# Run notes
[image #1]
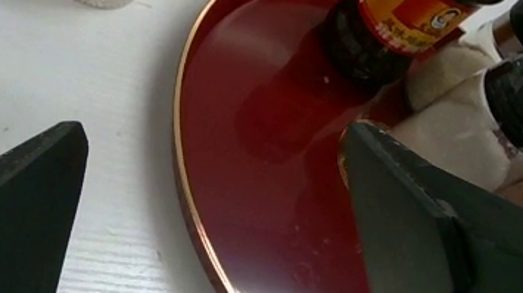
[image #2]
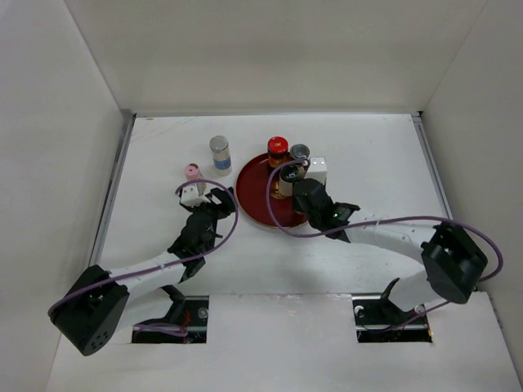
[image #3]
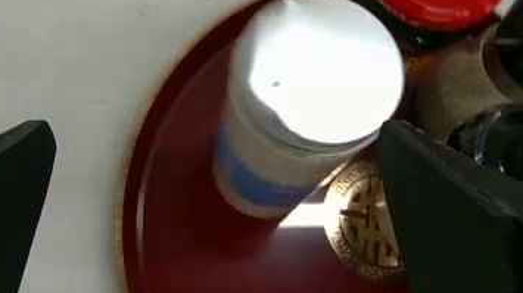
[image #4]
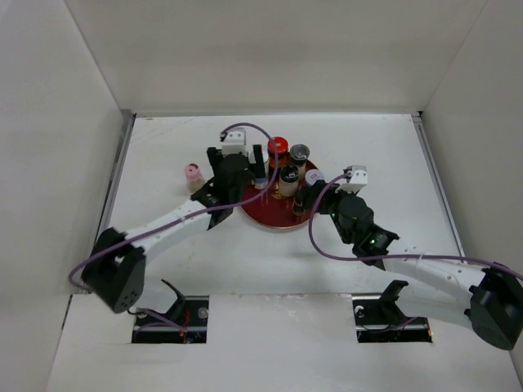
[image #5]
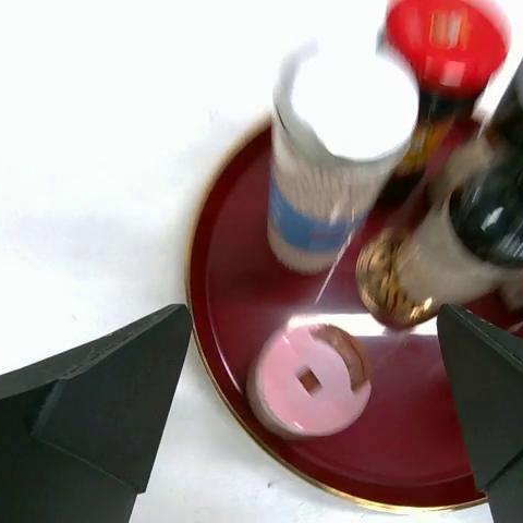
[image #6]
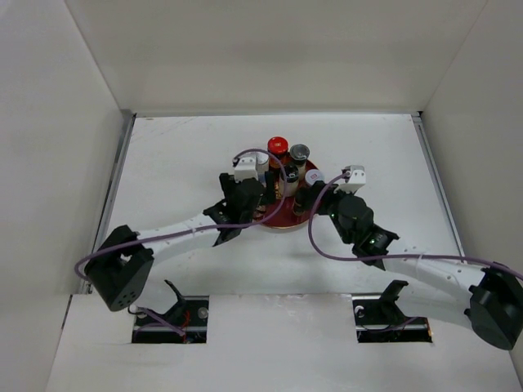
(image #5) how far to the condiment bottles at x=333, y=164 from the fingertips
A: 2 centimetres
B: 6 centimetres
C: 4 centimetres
B
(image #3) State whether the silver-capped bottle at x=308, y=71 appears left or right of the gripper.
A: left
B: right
B
